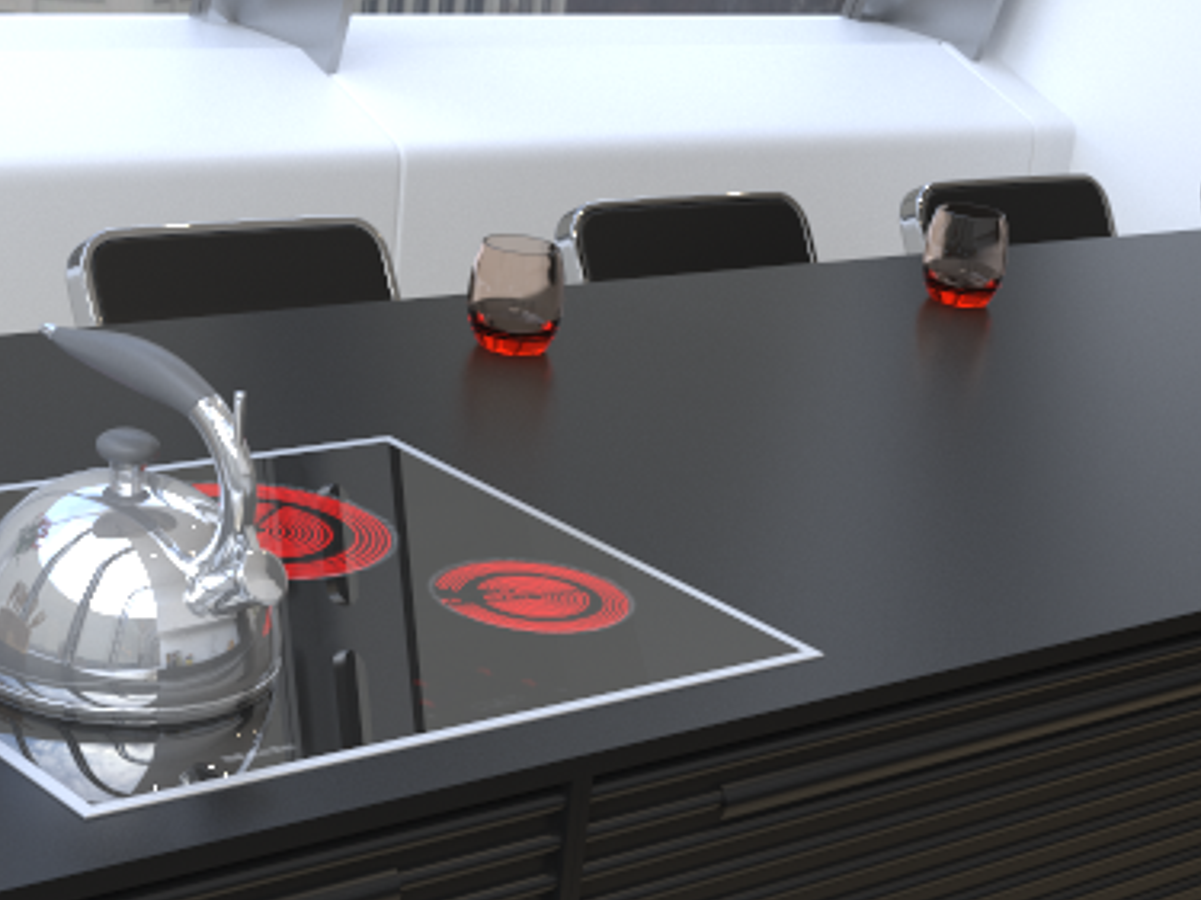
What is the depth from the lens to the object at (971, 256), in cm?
327.5
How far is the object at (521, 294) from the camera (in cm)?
283.4
